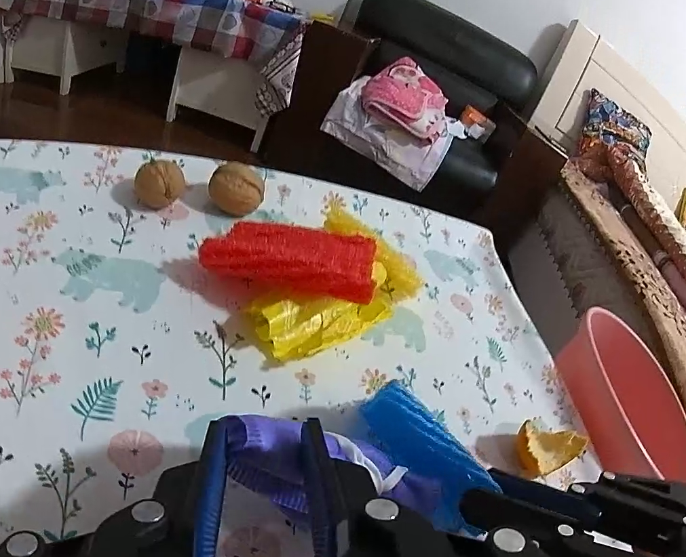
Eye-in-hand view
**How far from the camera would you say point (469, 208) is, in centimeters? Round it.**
135 cm

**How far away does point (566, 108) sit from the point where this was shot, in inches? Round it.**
63 in

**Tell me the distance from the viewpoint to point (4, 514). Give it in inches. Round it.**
4 in

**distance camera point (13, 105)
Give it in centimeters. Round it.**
117 cm

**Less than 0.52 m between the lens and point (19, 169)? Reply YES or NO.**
YES

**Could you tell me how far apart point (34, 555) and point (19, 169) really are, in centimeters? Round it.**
28 cm

